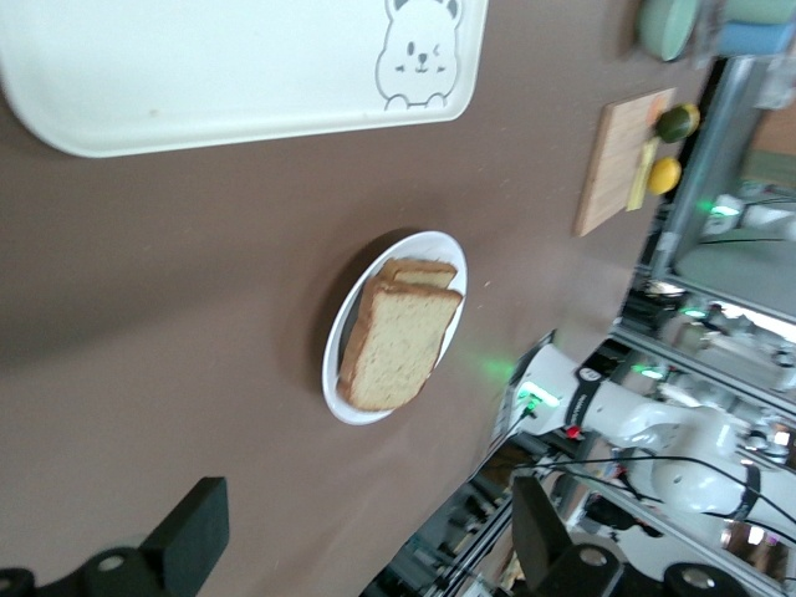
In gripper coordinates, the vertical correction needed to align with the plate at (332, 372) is 3.1 cm down.
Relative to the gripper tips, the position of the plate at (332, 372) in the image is higher.
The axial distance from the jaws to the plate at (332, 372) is 30.3 cm.
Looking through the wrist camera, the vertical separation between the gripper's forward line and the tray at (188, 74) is 18.5 cm up.
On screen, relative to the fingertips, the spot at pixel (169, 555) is lower.
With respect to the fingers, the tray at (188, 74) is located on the left.
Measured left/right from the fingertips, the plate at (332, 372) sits 5.8 cm left.
